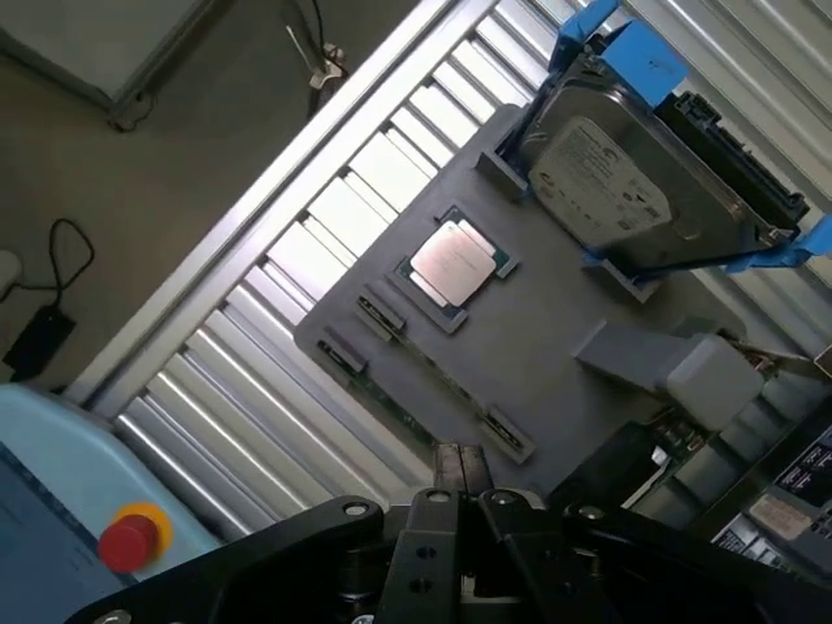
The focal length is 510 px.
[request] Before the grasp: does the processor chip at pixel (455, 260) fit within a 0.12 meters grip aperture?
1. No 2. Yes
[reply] 2
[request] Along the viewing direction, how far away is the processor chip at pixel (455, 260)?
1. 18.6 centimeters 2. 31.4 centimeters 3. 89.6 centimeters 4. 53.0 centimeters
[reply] 2
